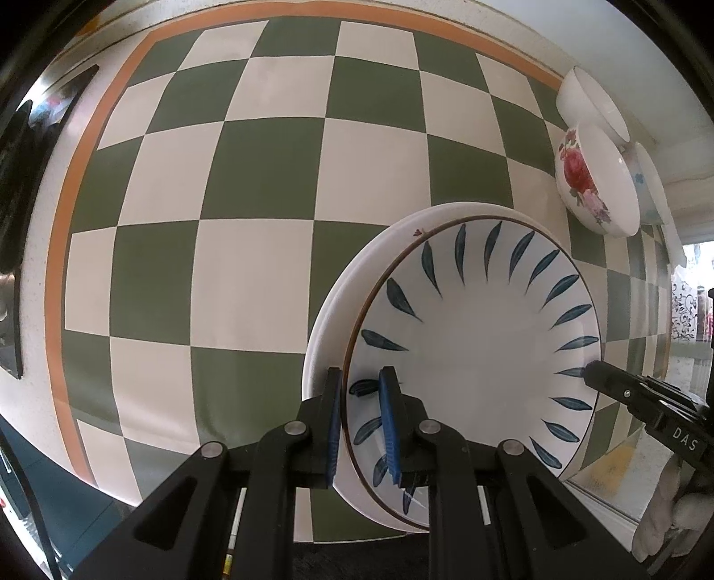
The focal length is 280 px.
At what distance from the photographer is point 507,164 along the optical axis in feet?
0.633

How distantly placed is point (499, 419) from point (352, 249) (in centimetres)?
15.3

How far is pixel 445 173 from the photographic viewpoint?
184 millimetres

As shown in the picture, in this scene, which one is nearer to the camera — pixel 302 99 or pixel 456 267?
pixel 456 267

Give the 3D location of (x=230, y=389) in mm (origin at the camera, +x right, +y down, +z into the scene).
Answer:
(-83, 57, 159)

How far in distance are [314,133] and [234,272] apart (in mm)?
114

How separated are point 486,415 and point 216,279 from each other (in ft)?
0.644

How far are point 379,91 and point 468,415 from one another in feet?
0.830

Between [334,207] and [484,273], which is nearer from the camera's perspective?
[484,273]

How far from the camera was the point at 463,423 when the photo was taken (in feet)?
0.494

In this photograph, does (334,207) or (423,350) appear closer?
(423,350)

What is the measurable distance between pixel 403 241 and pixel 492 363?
0.325ft

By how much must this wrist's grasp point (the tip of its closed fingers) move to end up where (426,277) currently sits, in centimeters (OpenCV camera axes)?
(3.5, -4.7, 0.6)

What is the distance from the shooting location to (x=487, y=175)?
0.190m

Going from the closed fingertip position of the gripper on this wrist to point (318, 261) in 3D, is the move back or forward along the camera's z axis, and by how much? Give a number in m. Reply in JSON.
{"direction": "forward", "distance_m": 0.039}

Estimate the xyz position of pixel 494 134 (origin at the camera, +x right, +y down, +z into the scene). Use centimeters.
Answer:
(12.5, -15.3, 19.2)

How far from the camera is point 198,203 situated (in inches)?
6.17

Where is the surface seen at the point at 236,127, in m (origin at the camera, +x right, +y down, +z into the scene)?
(-0.092, -0.131, 0.160)

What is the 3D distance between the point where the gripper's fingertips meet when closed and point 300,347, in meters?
0.050

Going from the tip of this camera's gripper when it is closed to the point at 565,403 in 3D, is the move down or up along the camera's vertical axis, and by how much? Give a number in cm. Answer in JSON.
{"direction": "down", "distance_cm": 4.0}

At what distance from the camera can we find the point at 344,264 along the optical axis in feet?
0.566

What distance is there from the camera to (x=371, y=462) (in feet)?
0.401

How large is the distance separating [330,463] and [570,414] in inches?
7.32

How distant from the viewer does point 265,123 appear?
164 millimetres

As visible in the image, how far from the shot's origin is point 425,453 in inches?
2.67
